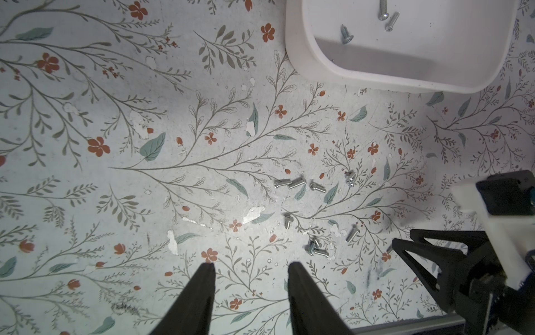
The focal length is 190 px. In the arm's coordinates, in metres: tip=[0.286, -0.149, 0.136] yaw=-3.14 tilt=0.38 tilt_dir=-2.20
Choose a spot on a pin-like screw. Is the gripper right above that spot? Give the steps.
Pin-like screw: at (285, 182)
Spot straight below the gripper: (229, 193)
Offset right in the picture ~ 0.067 m
Offset up in the picture ~ 0.010 m
Picture right, in the arm's axes = (cos(yaw), sin(yaw)) = (cos(-3.14), sin(-3.14)) = (-1.000, -0.002)
Picture up, in the arm's axes = (-sin(yaw), cos(yaw)) = (0.002, -1.000)
Move = offset right * picture right + offset up * picture up = 0.067 * (-1.000, -0.002) + 0.010 * (0.002, -1.000) = (-0.067, -0.010) m
New position = tip + move = (0.286, -0.149) + (-0.067, -0.010) = (0.219, -0.159) m
Length of the move = sqrt((-0.067)**2 + (-0.010)**2) = 0.068 m
Lined up (within 0.02 m)? 0.068 >= 0.02, so no
